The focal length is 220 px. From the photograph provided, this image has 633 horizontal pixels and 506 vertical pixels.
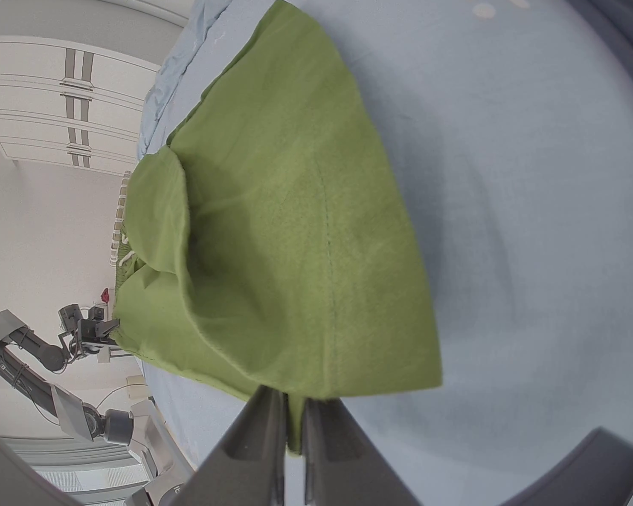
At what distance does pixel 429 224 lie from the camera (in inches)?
2.69

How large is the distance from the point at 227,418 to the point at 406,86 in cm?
22.9

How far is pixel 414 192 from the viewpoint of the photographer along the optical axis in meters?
0.073

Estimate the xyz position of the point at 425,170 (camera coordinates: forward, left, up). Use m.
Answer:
(0.070, -0.038, 0.028)

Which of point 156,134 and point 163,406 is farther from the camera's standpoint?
point 156,134

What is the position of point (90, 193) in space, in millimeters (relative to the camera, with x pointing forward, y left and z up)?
(1735, 2610, 747)

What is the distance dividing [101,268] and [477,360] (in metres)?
3.690

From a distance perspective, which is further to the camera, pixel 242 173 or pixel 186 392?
pixel 186 392

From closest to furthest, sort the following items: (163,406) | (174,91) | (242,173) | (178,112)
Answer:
(242,173) < (163,406) < (178,112) < (174,91)

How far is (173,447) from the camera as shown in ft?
0.853

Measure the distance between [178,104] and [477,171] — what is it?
628 millimetres

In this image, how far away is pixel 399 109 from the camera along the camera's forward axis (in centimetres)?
7.7

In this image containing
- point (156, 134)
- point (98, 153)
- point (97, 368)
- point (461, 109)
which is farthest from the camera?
point (97, 368)

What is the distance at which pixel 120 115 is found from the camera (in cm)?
105.5

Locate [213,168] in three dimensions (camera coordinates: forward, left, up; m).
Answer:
(0.151, 0.076, 0.066)

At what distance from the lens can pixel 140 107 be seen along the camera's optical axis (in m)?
1.054

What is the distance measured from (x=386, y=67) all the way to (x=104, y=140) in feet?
7.458

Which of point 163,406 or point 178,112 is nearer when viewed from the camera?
point 163,406

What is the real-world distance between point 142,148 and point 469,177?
132.1 centimetres

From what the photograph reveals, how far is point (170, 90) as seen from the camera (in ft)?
1.849

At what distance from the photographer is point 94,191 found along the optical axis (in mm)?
1750

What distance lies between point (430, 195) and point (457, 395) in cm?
6.4

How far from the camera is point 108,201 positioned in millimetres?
1978
